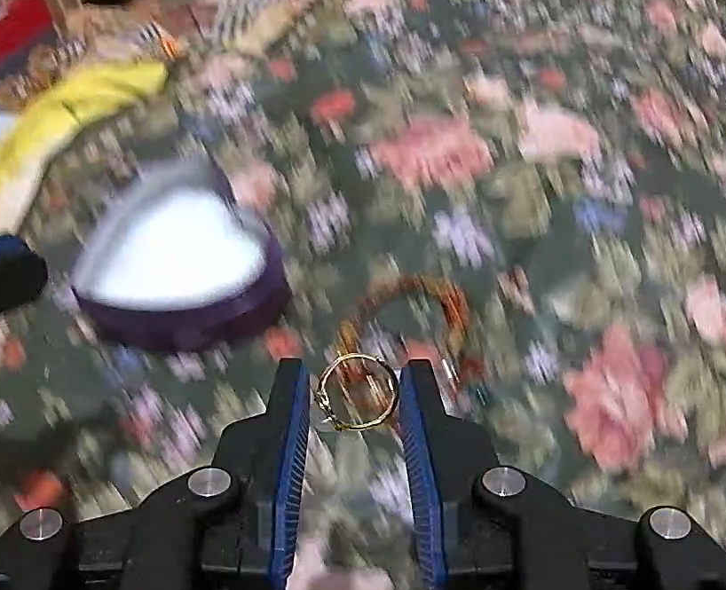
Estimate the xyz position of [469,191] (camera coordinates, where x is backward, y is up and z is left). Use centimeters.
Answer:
(-26.5, 5.1, -5.3)

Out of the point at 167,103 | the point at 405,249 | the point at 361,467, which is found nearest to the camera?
the point at 361,467

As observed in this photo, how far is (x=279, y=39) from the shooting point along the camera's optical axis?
0.554 metres

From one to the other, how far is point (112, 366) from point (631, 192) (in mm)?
275

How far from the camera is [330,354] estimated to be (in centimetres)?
24.9

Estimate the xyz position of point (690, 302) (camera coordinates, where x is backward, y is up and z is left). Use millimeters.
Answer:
(-217, -6, -148)

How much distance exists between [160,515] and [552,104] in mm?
316

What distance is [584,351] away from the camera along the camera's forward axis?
224 mm

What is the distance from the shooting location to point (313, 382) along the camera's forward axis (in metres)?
0.240

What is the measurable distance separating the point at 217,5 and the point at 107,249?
35.14 inches

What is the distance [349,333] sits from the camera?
0.249 meters

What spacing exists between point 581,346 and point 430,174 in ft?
0.379

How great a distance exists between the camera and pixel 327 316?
0.259 m

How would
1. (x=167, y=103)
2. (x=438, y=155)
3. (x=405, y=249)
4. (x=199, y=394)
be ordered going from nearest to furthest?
1. (x=199, y=394)
2. (x=405, y=249)
3. (x=438, y=155)
4. (x=167, y=103)

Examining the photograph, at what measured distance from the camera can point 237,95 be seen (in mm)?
369

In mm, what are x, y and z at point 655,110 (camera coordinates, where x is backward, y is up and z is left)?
(-363, 137, -228)

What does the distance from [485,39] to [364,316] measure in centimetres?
41.2

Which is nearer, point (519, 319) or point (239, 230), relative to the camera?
point (519, 319)

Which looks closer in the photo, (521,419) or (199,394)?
(521,419)

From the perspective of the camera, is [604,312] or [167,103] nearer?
[604,312]

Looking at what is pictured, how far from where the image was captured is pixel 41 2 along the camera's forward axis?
963mm

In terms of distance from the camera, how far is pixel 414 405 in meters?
0.108

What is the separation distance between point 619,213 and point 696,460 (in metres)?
0.126
